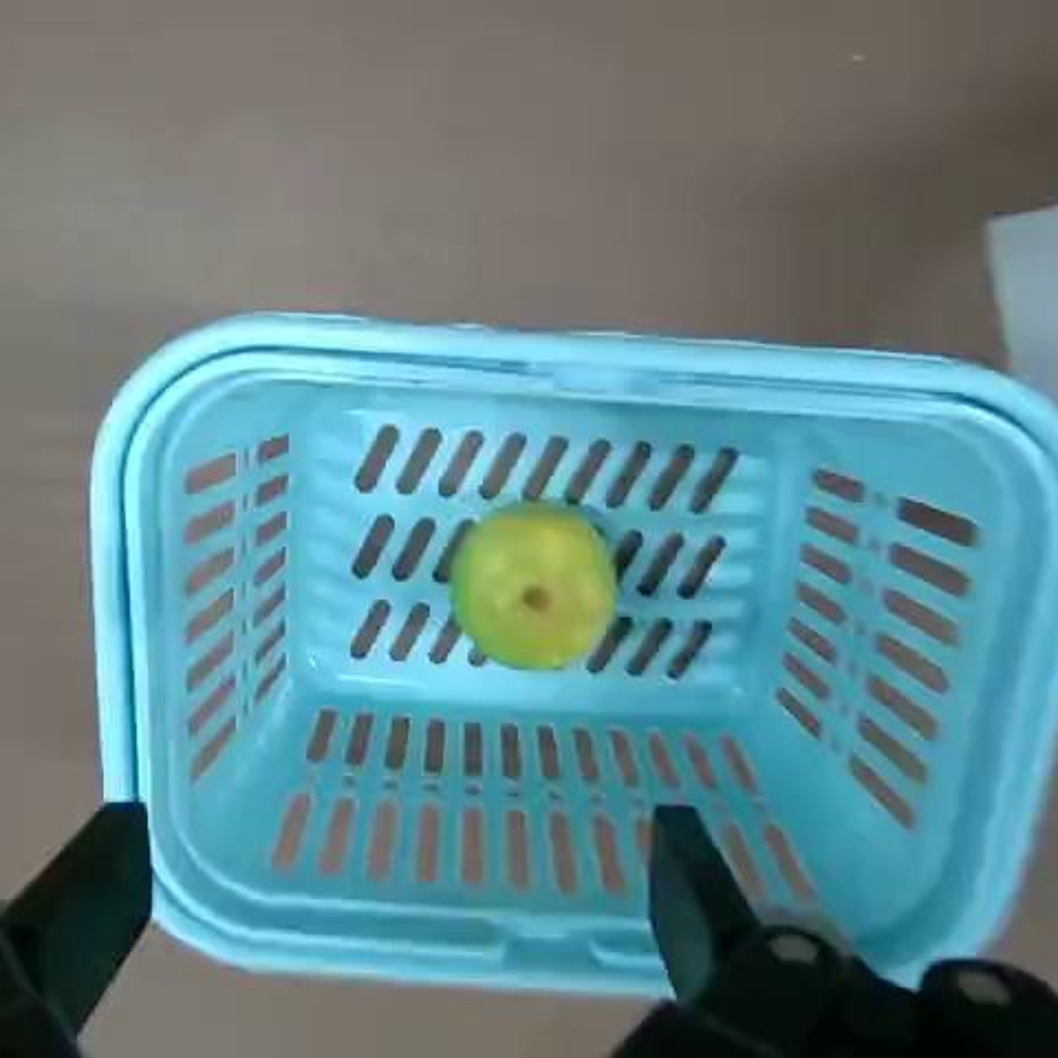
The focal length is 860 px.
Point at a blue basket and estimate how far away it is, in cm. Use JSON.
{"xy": [600, 347], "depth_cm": 26.3}
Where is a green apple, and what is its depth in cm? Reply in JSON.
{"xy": [536, 585], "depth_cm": 39.1}
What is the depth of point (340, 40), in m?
0.404
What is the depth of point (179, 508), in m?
0.299
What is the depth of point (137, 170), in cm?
41.9
